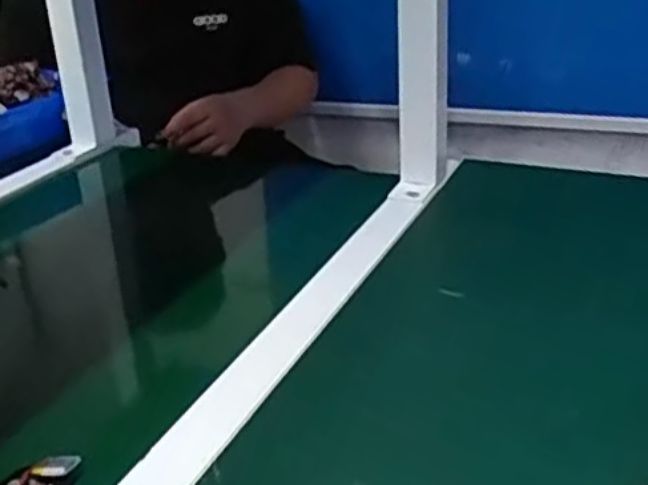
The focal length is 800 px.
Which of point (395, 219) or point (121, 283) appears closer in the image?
point (395, 219)

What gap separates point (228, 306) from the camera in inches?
47.69

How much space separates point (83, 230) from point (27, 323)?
86.4cm

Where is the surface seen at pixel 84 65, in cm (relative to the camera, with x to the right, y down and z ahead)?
(-28.5, -21.1, 95.1)

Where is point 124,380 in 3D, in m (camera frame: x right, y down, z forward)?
(-0.253, 0.174, 1.031)

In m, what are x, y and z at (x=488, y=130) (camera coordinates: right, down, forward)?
(0.232, -0.158, 1.120)

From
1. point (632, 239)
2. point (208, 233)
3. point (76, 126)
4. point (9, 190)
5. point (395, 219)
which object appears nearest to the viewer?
point (632, 239)

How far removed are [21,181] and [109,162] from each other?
4.24 inches

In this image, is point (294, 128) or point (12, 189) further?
point (294, 128)

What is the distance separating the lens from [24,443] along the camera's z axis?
3.265ft

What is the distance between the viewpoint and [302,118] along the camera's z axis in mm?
1263

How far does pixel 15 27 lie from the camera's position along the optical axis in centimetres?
126.0

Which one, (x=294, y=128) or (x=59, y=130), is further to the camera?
(x=294, y=128)

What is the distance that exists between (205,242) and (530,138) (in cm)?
50.7

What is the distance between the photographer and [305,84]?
1.137m

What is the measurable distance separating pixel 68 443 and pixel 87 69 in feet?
1.475

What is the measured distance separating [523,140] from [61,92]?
621 mm

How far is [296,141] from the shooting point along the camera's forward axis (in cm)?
128.4

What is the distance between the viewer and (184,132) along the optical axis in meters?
1.089

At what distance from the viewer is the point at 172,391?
3.519 feet

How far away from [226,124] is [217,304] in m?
0.272

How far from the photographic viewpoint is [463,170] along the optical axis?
29.97 inches

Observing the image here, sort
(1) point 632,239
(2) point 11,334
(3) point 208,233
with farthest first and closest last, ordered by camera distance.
(2) point 11,334 > (3) point 208,233 > (1) point 632,239
